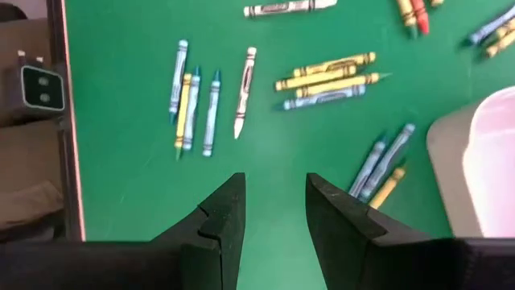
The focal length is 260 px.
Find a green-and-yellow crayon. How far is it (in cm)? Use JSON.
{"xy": [360, 60], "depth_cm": 24.8}
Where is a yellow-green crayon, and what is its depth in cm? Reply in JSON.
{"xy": [371, 79], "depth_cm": 24.6}
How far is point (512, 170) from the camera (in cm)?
22.7
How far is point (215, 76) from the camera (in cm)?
27.4
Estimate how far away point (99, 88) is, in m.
0.301
